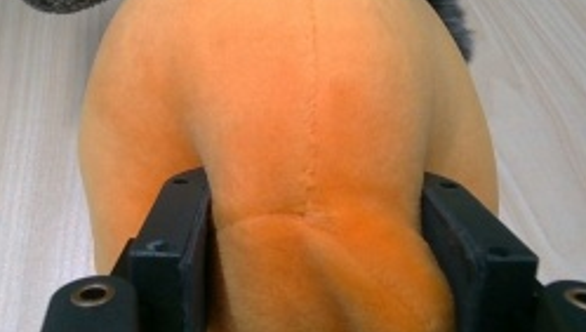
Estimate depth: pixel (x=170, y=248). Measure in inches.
~2.7 in
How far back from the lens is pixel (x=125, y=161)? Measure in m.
~0.097 m
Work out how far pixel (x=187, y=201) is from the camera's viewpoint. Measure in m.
~0.084 m
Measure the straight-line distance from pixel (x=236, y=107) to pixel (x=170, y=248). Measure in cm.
~2.5 cm
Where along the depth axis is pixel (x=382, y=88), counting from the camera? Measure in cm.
~8.3 cm
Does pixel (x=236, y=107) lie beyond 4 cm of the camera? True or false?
True
